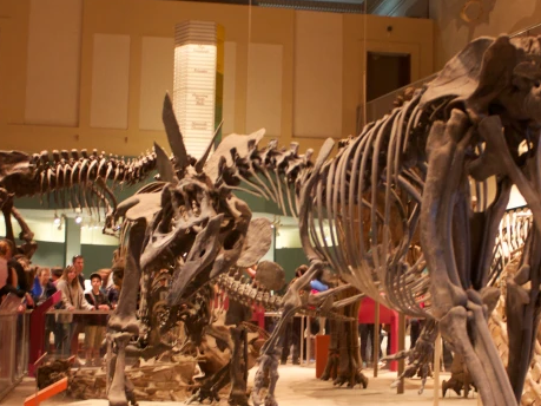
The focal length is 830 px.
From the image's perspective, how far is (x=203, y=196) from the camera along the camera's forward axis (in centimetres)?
636

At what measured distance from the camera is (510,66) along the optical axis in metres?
3.45

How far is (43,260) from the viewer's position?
16262mm

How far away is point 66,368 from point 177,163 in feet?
11.6

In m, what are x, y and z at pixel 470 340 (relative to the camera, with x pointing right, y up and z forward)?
(0.82, -0.56, 3.33)

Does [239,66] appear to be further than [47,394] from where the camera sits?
Yes

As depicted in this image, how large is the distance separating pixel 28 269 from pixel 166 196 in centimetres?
365

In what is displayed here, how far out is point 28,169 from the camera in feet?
33.9

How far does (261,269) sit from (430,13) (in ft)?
37.7

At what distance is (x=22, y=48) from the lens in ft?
53.9

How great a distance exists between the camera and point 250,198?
666 inches

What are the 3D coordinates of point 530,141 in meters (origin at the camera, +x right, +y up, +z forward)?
(1.13, 0.27, 3.53)

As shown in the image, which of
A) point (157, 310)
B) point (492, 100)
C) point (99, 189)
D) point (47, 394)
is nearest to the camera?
point (492, 100)

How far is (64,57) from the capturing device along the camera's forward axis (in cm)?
1657

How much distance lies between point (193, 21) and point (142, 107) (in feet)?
13.5

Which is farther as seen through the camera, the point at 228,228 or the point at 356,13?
the point at 356,13

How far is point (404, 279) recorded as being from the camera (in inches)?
193

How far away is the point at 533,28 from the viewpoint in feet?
33.0

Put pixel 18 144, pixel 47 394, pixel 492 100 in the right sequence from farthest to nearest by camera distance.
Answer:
pixel 18 144 → pixel 47 394 → pixel 492 100

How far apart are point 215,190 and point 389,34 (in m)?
11.8

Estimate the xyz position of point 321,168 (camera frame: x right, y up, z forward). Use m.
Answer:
(0.32, 0.22, 5.25)

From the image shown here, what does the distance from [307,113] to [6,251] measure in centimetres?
984

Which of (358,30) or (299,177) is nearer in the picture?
(299,177)
